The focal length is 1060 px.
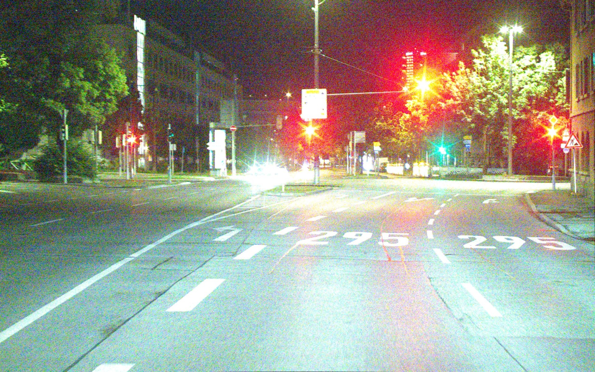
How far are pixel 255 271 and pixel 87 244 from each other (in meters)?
5.10

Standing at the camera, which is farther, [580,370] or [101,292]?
[101,292]

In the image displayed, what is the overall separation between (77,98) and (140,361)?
57584 millimetres

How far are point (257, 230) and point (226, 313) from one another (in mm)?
12802

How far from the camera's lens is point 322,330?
9801mm

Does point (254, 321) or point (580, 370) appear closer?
point (580, 370)

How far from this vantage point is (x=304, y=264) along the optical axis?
16.2 metres

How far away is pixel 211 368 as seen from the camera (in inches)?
313

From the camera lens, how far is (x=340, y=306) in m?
11.6

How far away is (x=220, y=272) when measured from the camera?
14.7 meters

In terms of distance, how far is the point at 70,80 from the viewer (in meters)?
63.4

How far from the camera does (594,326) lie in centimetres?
1030

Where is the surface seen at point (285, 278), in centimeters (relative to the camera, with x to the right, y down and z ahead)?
(-14, 128, 1420)

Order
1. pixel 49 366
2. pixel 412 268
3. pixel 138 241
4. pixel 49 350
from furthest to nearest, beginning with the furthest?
1. pixel 138 241
2. pixel 412 268
3. pixel 49 350
4. pixel 49 366

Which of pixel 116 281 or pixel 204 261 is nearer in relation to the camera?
pixel 116 281

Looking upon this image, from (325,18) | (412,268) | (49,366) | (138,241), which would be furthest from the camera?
(325,18)

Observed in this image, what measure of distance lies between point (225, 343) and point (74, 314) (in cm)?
225

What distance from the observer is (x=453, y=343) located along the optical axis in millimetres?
9261

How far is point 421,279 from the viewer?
14744 millimetres

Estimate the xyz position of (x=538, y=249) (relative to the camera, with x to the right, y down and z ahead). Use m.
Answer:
(4.60, 1.26, 20.08)

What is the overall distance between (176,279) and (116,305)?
2.50 metres

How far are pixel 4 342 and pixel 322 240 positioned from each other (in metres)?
12.6

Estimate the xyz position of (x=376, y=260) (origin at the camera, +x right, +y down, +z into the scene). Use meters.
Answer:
(1.32, 1.27, 17.33)
